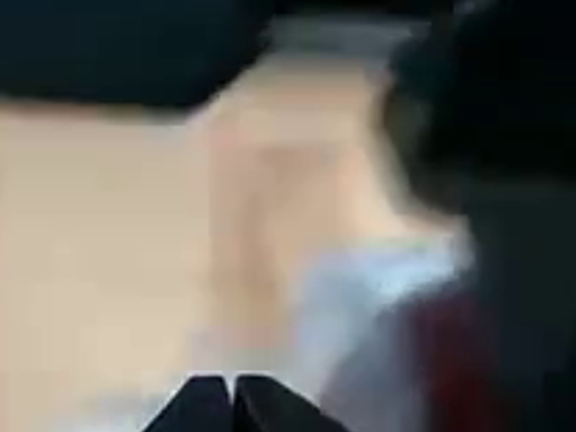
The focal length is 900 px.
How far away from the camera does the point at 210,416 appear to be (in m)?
0.090

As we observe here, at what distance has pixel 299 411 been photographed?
94 millimetres

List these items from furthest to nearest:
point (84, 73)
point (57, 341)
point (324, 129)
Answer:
point (324, 129) > point (57, 341) > point (84, 73)

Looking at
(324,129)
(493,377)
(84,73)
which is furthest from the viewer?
(324,129)

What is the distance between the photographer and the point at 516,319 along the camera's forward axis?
0.425 feet

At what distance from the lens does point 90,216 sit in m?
0.335

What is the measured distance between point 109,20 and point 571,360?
0.263 feet

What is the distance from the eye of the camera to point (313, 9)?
12.8 centimetres

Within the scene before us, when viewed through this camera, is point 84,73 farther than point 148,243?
No

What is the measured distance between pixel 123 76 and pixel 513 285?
0.060m

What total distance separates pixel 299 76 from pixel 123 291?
13.9cm

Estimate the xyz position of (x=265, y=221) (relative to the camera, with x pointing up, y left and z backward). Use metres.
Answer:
(-0.002, 0.009, -0.333)

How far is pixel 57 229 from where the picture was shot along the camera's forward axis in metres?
0.330

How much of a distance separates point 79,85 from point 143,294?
210 millimetres

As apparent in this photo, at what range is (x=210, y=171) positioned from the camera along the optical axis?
354 millimetres

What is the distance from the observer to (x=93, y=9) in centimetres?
10.1

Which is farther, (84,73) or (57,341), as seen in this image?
(57,341)

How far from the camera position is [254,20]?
0.104m

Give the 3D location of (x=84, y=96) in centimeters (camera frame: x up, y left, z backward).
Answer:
(1.4, 2.4, -10.4)

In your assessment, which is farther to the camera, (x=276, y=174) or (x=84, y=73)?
(x=276, y=174)

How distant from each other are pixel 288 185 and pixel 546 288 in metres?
0.225

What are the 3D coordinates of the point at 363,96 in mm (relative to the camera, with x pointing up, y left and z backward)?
(50, -30, -388)

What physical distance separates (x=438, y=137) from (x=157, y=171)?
0.812 feet
